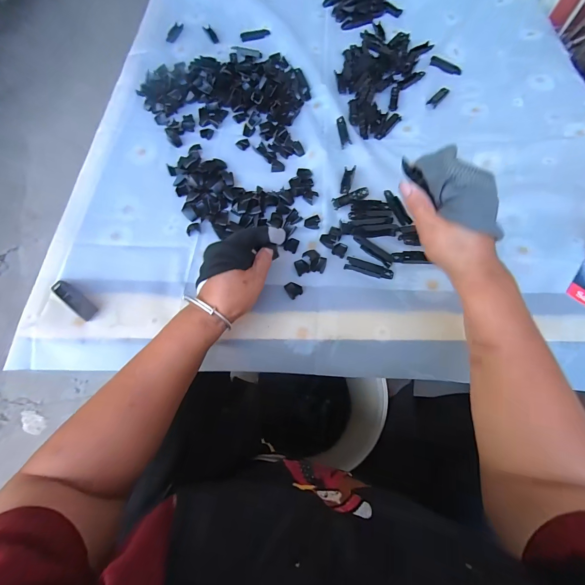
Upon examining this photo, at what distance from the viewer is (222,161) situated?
1.632 feet

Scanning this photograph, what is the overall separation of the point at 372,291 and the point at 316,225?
128mm

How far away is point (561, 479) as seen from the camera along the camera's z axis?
0.774 feet

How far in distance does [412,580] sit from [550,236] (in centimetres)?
45.9

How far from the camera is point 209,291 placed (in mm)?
326

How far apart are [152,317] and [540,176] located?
61.4cm

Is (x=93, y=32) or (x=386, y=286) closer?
(x=386, y=286)

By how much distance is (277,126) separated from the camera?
525 millimetres

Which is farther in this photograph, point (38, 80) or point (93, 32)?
point (93, 32)

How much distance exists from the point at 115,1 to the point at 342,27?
1527 mm

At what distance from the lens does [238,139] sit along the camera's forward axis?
20.41 inches

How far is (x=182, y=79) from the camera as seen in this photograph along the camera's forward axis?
55.3cm

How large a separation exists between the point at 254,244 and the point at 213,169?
0.687ft

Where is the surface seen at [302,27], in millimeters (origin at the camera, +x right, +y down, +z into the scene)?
(22, -567, 646)

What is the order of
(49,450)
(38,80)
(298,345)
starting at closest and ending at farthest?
(49,450)
(298,345)
(38,80)

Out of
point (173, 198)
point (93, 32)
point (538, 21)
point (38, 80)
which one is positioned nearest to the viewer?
point (173, 198)

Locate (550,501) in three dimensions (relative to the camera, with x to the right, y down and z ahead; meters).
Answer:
(0.200, 0.162, 0.234)

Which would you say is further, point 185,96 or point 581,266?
point 185,96

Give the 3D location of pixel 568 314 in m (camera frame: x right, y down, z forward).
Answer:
(0.349, 0.027, 0.381)

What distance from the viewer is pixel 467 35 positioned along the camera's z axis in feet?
2.036

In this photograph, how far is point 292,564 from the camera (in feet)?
0.580

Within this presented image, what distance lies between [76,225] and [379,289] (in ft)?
1.474

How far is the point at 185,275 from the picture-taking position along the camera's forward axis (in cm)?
41.4
